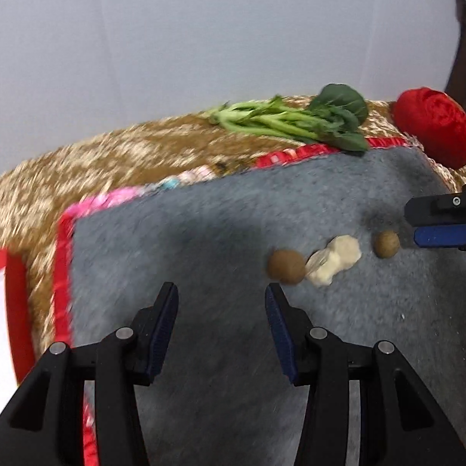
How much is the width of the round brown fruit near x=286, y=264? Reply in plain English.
roughly 25 mm
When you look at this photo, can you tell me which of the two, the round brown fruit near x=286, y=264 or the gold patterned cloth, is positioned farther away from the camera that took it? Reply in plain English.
I think the gold patterned cloth.
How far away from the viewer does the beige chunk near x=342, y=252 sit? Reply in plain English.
146 mm.
